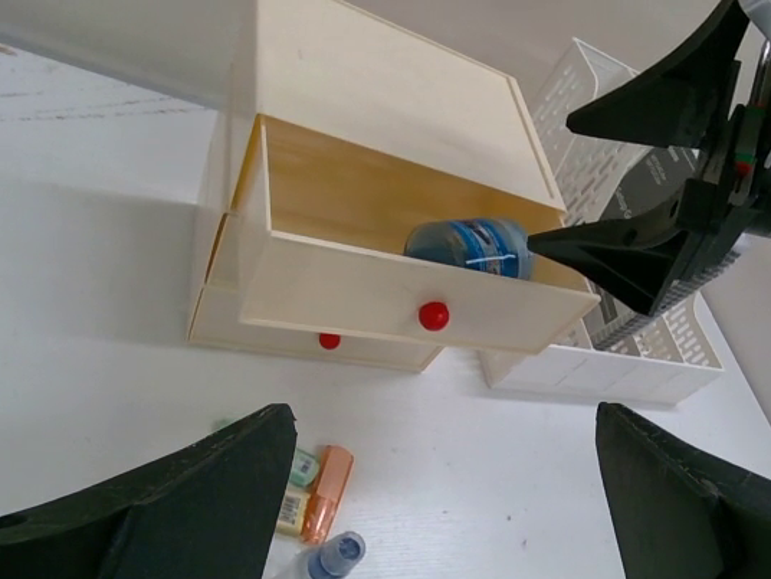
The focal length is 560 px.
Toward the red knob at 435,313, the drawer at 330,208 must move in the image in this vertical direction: down.
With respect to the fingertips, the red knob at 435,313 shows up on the left side of the frame.
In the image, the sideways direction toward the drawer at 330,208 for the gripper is left.
